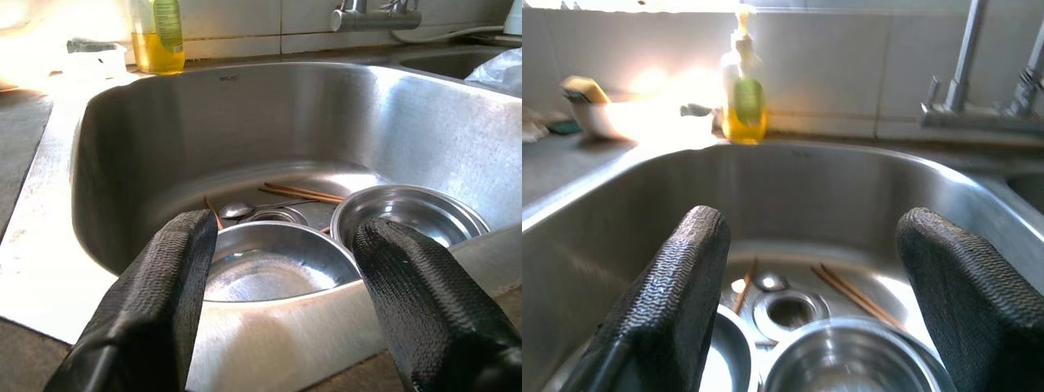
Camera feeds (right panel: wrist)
the depth at the drain @ [790, 311], in centimetres? Just the number.
Answer:
48
What is the distance between the camera and the spot at pixel [830, 75], in centimetres? Just the number.
Answer:
53
Range to the spot at pixel [935, 148], in centimetres? Just the number.
Answer:
51
How far back from the lens is the spot at pixel [887, 289], in centimetres? Just the number.
Answer:
51
how far away is the spot at pixel [1026, 80] from the camera in this shot
Measure in centimetres. Just the number.
Answer:
40
